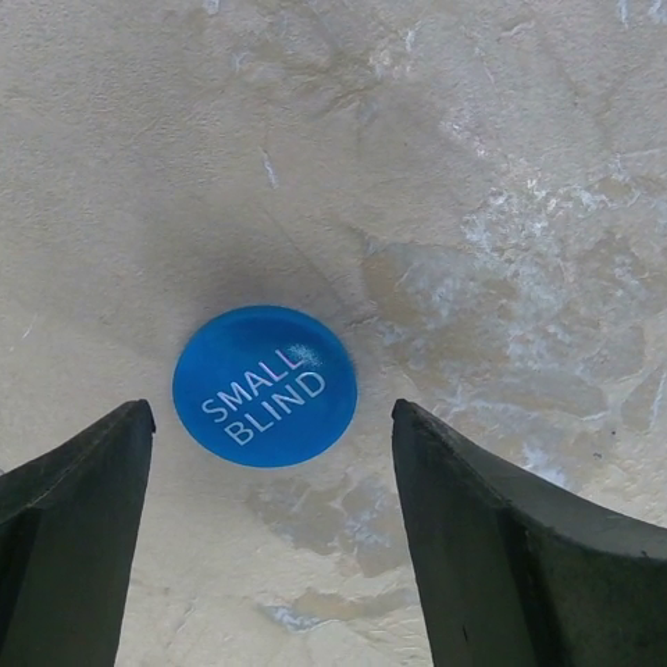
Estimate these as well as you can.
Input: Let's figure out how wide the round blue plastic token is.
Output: 5.0 cm
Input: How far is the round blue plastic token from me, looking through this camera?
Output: 16.2 cm
